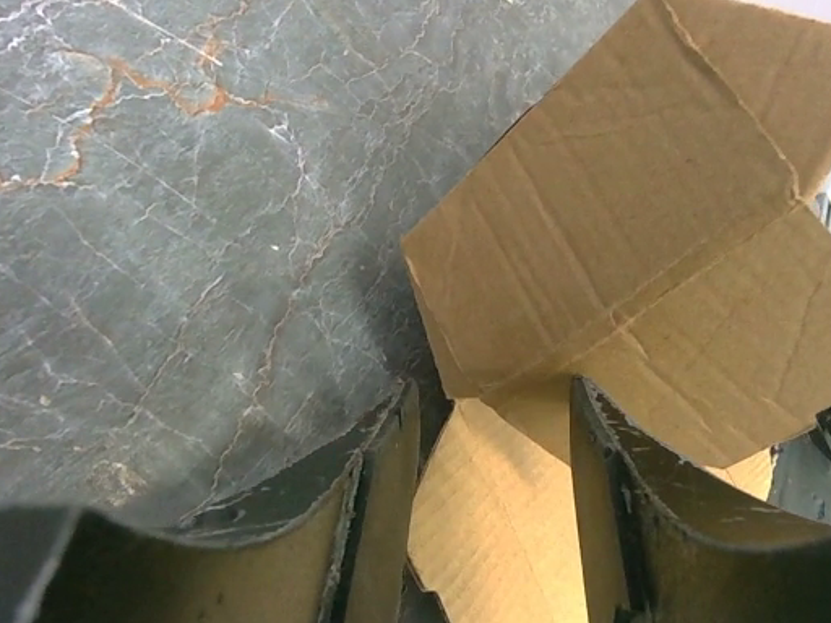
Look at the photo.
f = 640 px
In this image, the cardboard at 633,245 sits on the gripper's right.
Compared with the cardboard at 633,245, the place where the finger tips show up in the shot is lower.
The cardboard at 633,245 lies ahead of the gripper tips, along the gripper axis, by 1.6 centimeters.
